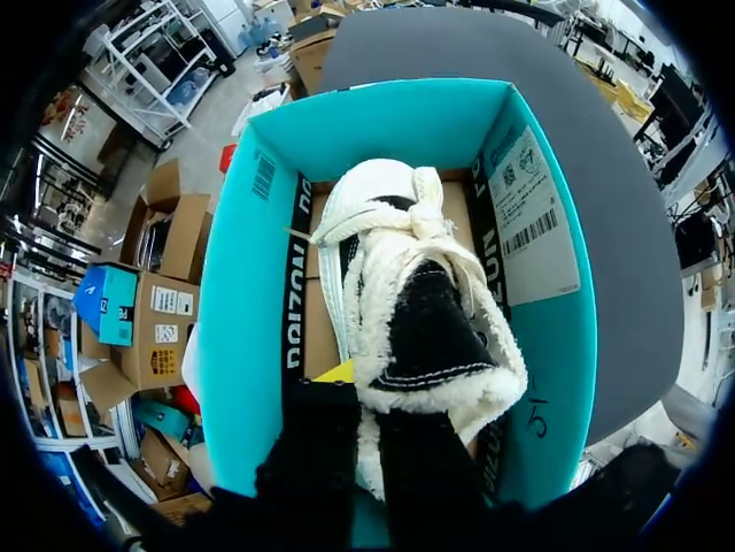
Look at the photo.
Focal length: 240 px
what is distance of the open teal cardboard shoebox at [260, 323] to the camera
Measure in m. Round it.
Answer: 0.17 meters
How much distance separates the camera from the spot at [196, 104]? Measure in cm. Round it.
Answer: 191 centimeters
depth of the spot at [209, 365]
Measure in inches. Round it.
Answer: 4 inches
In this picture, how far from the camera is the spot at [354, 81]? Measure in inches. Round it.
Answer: 14 inches
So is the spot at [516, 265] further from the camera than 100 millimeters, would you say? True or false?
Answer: true
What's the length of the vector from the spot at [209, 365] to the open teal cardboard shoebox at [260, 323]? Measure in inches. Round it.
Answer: 2 inches
